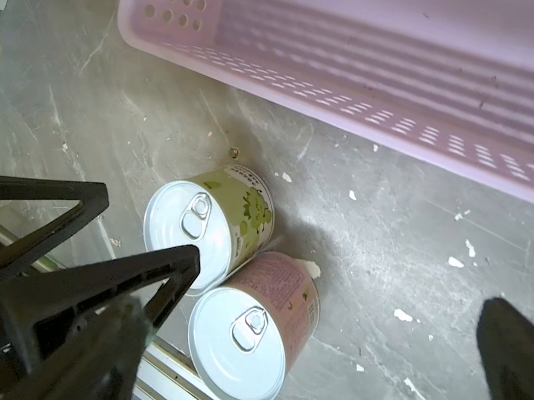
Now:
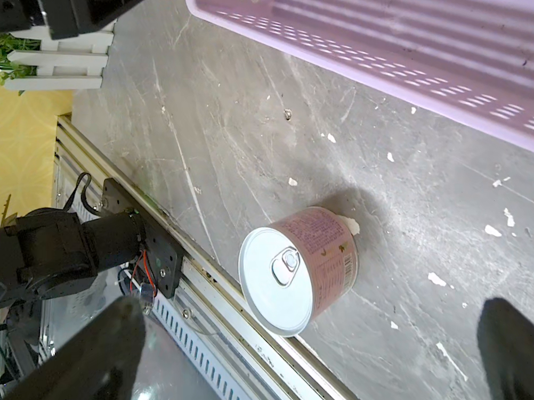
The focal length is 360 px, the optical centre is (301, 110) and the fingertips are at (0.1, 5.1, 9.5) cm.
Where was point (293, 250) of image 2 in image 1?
[259, 310]
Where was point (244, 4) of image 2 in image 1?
[183, 32]
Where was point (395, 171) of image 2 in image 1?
[358, 210]
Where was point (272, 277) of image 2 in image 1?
[233, 343]
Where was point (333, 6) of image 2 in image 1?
[288, 40]
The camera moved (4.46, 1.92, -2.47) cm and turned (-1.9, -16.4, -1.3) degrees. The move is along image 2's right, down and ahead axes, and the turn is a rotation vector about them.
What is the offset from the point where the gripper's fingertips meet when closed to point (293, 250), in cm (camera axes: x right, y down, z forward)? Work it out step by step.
Same point in image 1: (259, 310)
Lens distortion: small
With the camera's turn undone = (259, 310) rotated by (1.9, 16.4, 1.3) degrees = (358, 296)
Parallax in x = 358 − 293 = 65 px
Pixels from centre = 358 − 301 = 57 px
Depth = (focal length × move right − pixels from centre × move ahead) / parallax = (360 × 4.46 − 57 × (-2.47)) / 65 = (1605.6 − (-140.79)) / 65 = 1746.39 / 65 = 26.9 cm
Right of the camera ≈ -0.6 cm
Down from the camera ≈ 9.8 cm
From the fingertips = (right, down, depth) − fingertips = (-0.6, 9.8, 26.9) − (0.1, 5.1, 9.5) = (-0.7, 4.7, 17.4) cm
Would the fingertips close on that exact spot? no
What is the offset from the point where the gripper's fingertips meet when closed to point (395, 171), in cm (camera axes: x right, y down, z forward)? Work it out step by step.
Same point in image 1: (358, 210)
Lens distortion: small
With the camera's turn undone = (358, 210) rotated by (1.9, 16.4, 1.3) degrees = (468, 208)
Parallax in x = 468 − 395 = 73 px
Pixels from centre = 468 − 301 = 167 px
Depth = (focal length × move right − pixels from centre × move ahead) / parallax = (360 × 4.46 − 167 × (-2.47)) / 73 = (1605.6 − (-412.49)) / 73 = 2018.09 / 73 = 27.6 cm
Right of the camera ≈ 7.2 cm
Down from the camera ≈ 4.4 cm
From the fingertips = (right, down, depth) − fingertips = (7.2, 4.4, 27.6) − (0.1, 5.1, 9.5) = (7.1, -0.7, 18.1) cm
Would the fingertips close on that exact spot? no
